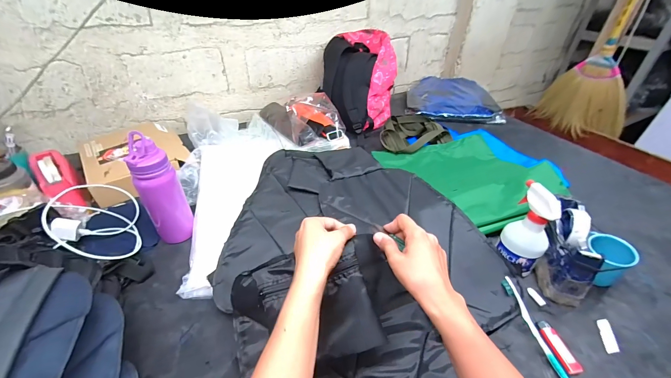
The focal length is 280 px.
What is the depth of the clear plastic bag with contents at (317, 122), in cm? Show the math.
Edges: (310, 93), (323, 151)
Real span: about 18.5 cm
Apparent span = sqrt((323 - 310)^2 + (151 - 93)^2) = 59 px
Distance = focal length * real span / apparent span = 280 * 18.5 / 59 = 87.8 cm
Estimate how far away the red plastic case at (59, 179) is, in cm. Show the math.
Edges: (47, 150), (71, 205)
Real span: about 14.9 cm
Apparent span = sqrt((71 - 47)^2 + (205 - 150)^2) = 60 px
Distance = focal length * real span / apparent span = 280 * 14.9 / 60 = 69.5 cm
